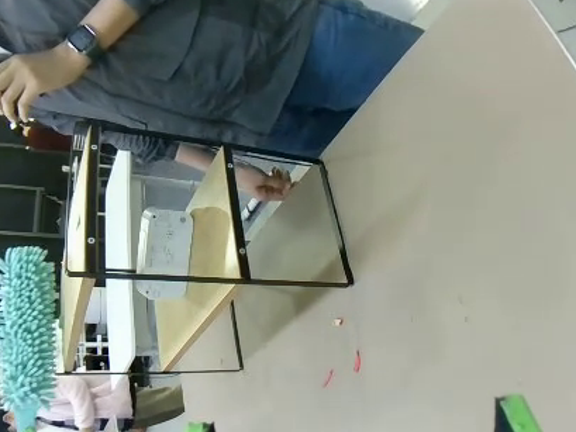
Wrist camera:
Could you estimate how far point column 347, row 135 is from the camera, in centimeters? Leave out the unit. 70.3
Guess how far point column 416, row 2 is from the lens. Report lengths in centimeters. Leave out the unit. 187.4
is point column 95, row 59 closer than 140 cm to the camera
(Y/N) Y.
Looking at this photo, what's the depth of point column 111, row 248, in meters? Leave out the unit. 2.255
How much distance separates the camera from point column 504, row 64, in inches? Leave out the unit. 18.4
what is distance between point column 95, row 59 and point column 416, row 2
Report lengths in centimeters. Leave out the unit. 154.4
